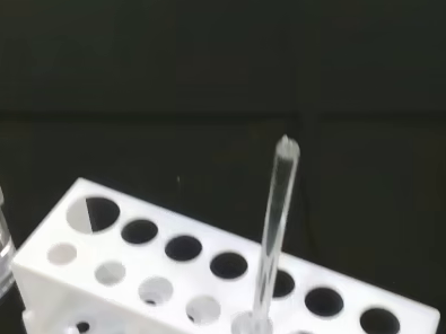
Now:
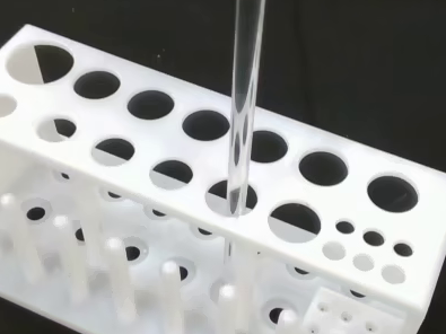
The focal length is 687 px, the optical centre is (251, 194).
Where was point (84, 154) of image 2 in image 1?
[134, 295]
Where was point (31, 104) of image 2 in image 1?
[88, 251]
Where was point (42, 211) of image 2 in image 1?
[87, 325]
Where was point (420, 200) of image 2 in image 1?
[402, 330]
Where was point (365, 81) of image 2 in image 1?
[355, 199]
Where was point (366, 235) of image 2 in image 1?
out of view
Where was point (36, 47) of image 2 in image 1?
[88, 199]
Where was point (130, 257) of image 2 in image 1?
out of view
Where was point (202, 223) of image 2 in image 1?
out of view
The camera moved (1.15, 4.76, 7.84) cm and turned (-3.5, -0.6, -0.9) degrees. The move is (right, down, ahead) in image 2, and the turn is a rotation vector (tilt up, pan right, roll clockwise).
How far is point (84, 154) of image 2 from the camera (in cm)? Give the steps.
Match in image 1: (134, 295)
Lens distortion: small
Without the rotation = (134, 295) rotated by (3.5, 0.6, 0.9) degrees = (141, 251)
Parallax in y = 251 - 154 = 97 px
Pixels from centre = 251 - 194 = 57 px
Depth = (focal length * move down - pixels from centre * move ahead) / parallax = (687 * 4.76 - 57 * 7.84) / 97 = (3270.12 - 446.88) / 97 = 2823.24 / 97 = 29.1 cm
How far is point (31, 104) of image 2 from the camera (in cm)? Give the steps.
Match in image 1: (88, 251)
Lens distortion: small
Without the rotation = (88, 251) rotated by (3.5, 0.6, 0.9) degrees = (96, 206)
Parallax in y = 206 - 104 = 102 px
Pixels from centre = 206 - 194 = 12 px
Depth = (focal length * move down - pixels from centre * move ahead) / parallax = (687 * 4.76 - 12 * 7.84) / 102 = (3270.12 - 94.08) / 102 = 3176.04 / 102 = 31.1 cm
